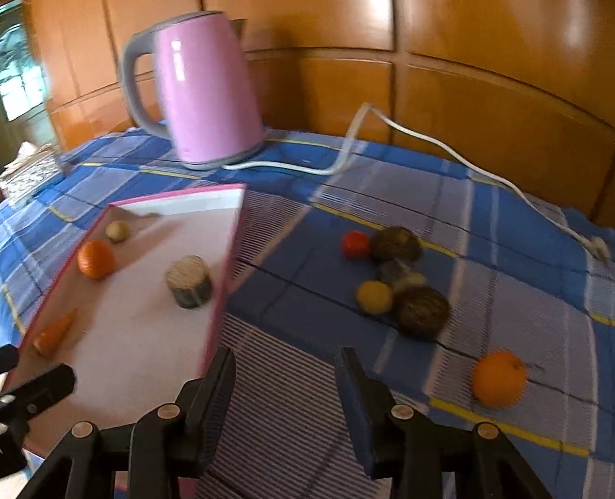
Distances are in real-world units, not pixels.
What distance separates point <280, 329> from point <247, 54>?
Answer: 52.2 cm
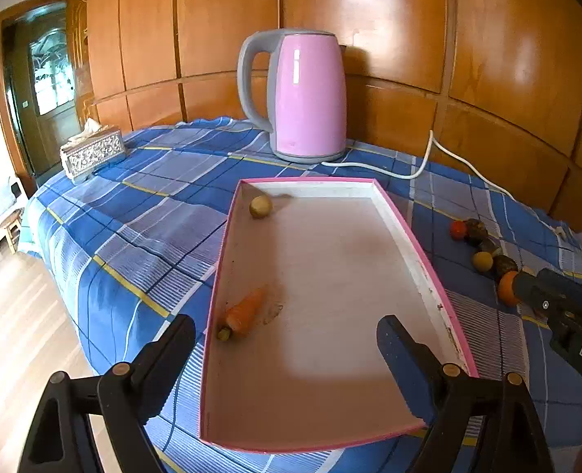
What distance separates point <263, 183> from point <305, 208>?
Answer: 6.5 cm
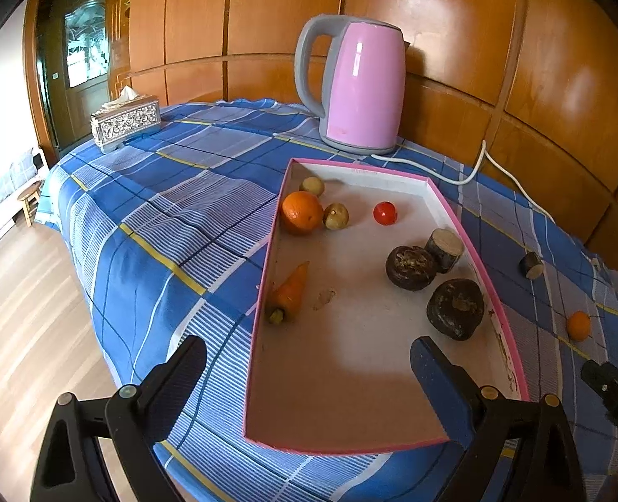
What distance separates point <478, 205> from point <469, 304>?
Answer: 26.7 cm
